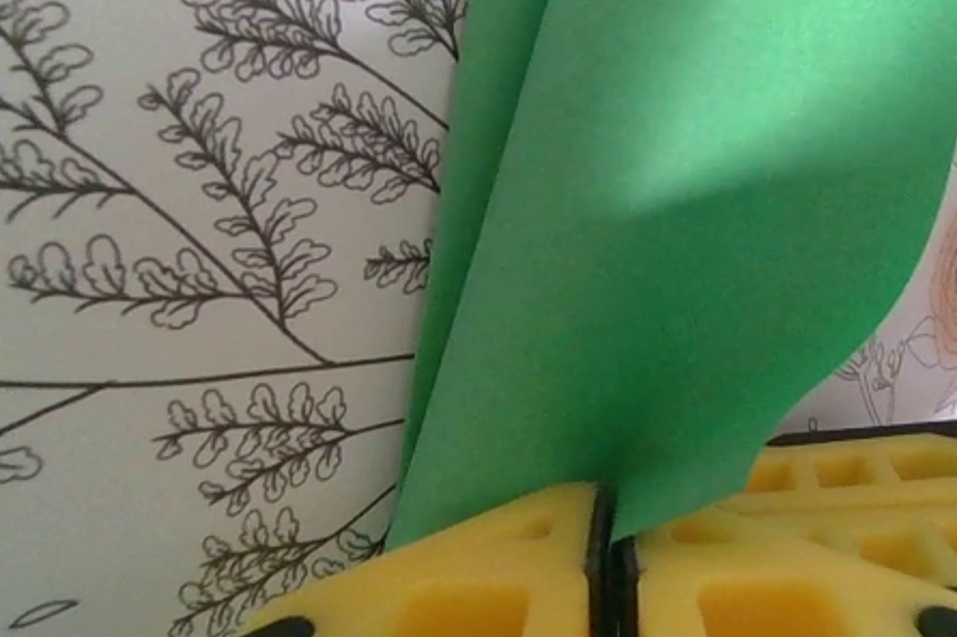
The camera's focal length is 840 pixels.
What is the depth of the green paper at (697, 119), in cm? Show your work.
True size ≈ 4.2 cm
Edges: (528, 69), (940, 191)
Size in the image = sqrt((940 - 528)^2 + (191 - 69)^2) = 430 px
Depth = focal length * true size / size in the image = 840 * 4.2 / 430 = 8.2 cm
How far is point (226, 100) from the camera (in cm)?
7.7
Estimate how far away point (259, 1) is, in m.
0.077
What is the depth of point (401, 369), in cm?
9.4
